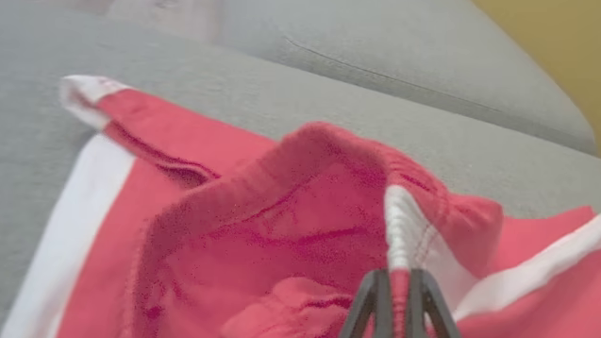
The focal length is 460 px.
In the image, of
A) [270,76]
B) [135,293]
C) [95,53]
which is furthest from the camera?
[270,76]

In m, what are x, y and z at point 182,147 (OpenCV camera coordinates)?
(-0.049, -0.008, 0.216)

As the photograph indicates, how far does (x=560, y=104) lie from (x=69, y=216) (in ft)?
2.33

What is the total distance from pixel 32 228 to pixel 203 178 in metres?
0.06

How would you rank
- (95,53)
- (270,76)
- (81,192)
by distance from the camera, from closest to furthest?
(81,192)
(95,53)
(270,76)

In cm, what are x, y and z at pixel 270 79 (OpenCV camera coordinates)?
(-1.9, -6.1, 34.5)

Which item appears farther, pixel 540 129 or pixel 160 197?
pixel 540 129

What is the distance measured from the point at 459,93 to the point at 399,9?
0.18 m

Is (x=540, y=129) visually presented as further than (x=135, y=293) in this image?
Yes

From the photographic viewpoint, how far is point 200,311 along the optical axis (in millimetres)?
156

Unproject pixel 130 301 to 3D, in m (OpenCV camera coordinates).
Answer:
(-0.049, 0.039, 0.141)

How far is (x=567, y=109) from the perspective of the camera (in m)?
0.69

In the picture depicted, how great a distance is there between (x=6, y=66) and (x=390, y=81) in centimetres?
41.0

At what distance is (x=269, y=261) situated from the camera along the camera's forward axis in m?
0.17

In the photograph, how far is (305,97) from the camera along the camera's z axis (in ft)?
1.09

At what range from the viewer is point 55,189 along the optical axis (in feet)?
0.64

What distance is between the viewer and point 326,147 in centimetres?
15.3

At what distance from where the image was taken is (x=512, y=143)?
0.39m

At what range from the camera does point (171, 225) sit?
166 millimetres

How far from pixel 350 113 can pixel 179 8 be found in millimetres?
1256

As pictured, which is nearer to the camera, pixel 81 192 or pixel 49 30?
pixel 81 192

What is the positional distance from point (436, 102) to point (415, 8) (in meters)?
0.23

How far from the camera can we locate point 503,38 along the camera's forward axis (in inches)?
33.51
